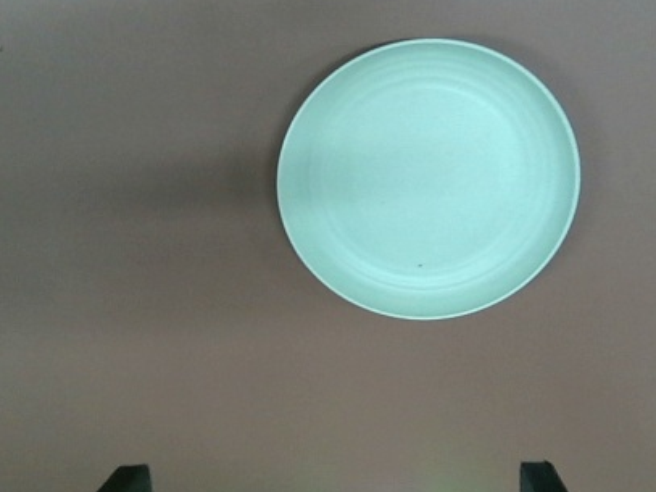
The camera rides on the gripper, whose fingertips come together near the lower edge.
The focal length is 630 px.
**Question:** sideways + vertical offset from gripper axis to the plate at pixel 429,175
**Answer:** right: 54 mm / up: 77 mm

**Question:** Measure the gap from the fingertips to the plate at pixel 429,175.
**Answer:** approx 342 mm

